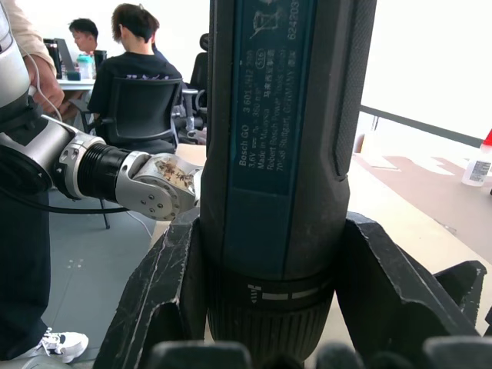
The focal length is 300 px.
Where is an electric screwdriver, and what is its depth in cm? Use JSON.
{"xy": [287, 69], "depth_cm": 5.8}
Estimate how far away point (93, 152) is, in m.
0.287
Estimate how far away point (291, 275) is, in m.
0.070
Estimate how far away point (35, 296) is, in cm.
77.4
